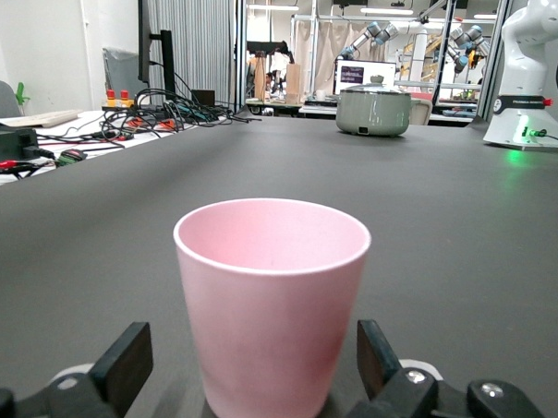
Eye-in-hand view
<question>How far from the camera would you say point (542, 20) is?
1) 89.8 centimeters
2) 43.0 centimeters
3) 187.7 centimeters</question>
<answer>1)</answer>
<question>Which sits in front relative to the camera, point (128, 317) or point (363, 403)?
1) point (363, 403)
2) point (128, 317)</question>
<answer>1)</answer>
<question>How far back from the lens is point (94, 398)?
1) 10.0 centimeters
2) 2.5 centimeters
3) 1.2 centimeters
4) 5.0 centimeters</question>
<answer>1)</answer>
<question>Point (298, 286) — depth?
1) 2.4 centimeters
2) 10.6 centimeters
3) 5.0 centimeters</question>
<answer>2)</answer>
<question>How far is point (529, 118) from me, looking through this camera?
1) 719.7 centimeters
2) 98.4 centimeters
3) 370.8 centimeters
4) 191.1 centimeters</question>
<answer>2)</answer>
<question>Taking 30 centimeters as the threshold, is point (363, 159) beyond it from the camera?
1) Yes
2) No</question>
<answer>1)</answer>
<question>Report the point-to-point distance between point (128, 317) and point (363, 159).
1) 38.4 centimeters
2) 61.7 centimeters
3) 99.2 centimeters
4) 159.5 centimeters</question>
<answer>2)</answer>
